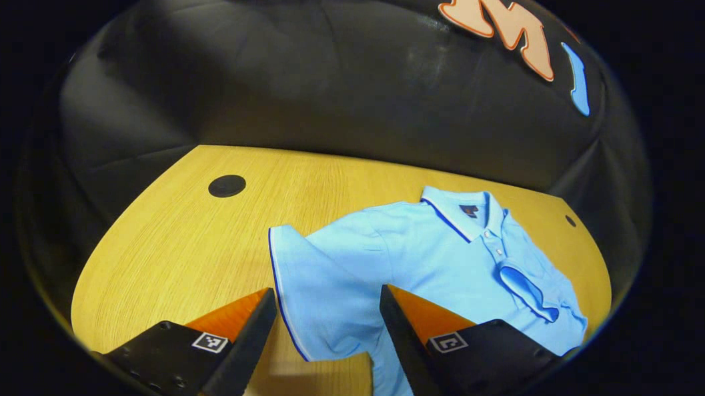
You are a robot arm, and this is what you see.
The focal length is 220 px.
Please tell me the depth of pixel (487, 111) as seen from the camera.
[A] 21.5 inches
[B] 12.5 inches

B

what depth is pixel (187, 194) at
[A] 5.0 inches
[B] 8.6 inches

B

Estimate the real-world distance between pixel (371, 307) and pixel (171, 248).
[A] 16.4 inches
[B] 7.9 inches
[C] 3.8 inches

B

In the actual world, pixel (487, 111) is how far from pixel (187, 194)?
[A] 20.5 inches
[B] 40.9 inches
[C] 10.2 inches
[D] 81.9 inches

A

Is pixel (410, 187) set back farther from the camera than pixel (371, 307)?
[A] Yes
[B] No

A

